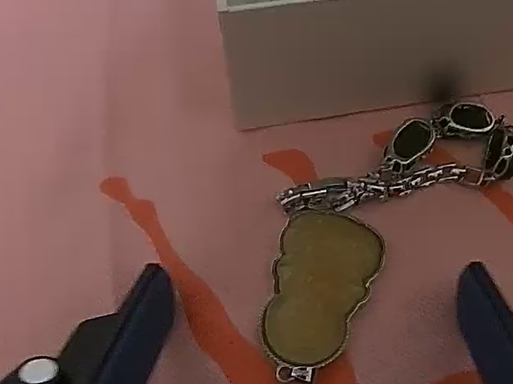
- Claim one: the white box near [303, 57] is longer than the gourd-shaped brass pendant. Claim two: the white box near [303, 57] is shorter than the gourd-shaped brass pendant. Which one can be rejected, claim one or claim two?
a: claim two
b: claim one
- a
- If only a small patch of counter is free, is the white box near [303, 57] the worse one to put there rather than the gourd-shaped brass pendant?
a: yes
b: no
- a
